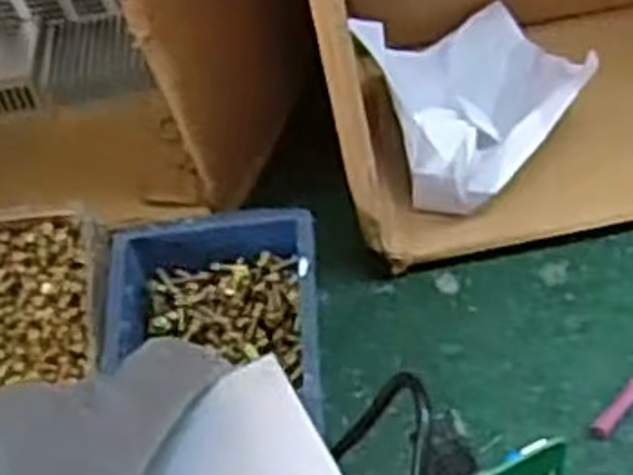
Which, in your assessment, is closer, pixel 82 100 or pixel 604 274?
pixel 604 274

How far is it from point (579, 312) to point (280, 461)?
0.777 ft

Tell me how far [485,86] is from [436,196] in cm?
9.8

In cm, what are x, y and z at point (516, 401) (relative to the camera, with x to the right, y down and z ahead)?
(9.2, 7.6, 51.2)

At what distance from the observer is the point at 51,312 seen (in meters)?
0.55

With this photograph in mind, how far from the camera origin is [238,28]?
1.745 ft

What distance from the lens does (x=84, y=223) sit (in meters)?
0.56

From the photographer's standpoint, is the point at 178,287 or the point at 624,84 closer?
the point at 178,287

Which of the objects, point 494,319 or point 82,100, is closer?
point 494,319

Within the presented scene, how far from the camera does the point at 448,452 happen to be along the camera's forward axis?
0.33 meters

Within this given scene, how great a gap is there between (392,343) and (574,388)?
3.52 inches

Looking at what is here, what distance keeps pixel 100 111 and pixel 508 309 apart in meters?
0.26

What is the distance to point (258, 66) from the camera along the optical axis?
1.822 feet

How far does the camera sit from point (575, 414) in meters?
0.50

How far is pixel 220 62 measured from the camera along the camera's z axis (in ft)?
1.77

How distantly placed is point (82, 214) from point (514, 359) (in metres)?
0.22

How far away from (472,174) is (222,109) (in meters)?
0.13

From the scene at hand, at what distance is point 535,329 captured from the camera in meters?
0.54

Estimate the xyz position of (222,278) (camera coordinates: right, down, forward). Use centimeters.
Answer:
(-4.5, 2.0, 54.5)

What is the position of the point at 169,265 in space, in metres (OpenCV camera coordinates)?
(-0.070, 0.014, 0.551)

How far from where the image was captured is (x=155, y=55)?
51.6 centimetres
